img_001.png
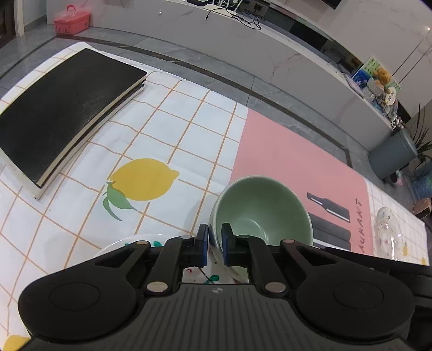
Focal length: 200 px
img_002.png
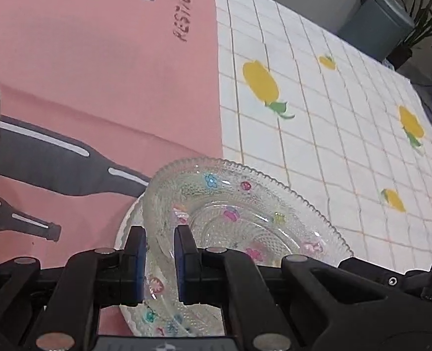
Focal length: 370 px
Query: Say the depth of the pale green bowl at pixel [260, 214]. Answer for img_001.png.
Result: 194 millimetres
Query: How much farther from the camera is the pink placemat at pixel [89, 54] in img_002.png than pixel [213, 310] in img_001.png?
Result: 238 millimetres
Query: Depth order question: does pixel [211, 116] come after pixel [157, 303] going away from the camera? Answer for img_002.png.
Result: yes
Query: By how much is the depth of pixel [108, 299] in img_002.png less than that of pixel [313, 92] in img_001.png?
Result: 1023 millimetres
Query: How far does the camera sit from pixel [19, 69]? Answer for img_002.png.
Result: 244 millimetres
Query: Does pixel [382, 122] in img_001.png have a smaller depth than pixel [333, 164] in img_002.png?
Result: no
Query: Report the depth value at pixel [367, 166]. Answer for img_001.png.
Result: 1175 millimetres
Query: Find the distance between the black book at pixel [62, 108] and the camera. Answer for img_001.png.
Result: 175 millimetres
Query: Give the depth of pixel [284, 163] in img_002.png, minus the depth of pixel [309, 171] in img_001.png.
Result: 57 millimetres
